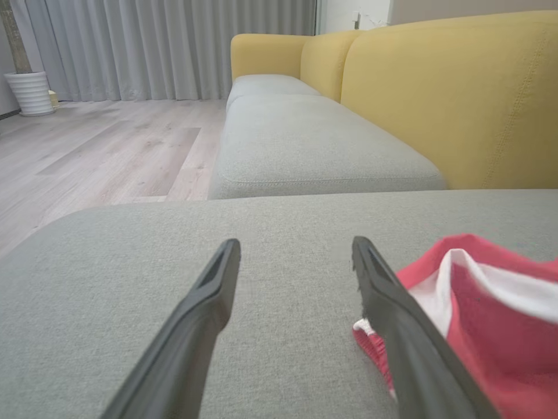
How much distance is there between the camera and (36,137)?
209.6 cm

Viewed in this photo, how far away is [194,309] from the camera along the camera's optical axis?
0.074 metres

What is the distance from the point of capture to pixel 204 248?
322 millimetres

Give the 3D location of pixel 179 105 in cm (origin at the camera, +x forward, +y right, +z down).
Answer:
(322.1, -109.6, -115.2)

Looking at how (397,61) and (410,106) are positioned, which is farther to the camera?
(397,61)

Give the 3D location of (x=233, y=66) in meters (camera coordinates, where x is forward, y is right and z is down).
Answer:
(2.686, -0.419, -1.326)

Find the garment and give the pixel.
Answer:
(509,325)

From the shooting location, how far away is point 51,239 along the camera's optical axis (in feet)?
1.203

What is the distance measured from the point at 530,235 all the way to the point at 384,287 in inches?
15.06

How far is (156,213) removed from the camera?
0.413 meters

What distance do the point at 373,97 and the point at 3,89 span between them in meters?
3.279

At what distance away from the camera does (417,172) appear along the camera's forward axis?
25.51 inches

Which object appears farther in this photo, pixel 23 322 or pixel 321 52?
pixel 321 52

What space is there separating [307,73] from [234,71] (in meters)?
0.779

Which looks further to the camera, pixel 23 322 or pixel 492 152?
pixel 492 152

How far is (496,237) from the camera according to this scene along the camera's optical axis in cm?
32.9

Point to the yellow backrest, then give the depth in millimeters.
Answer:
(480, 93), 608 millimeters

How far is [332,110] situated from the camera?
3.658ft

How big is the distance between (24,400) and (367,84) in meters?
1.344
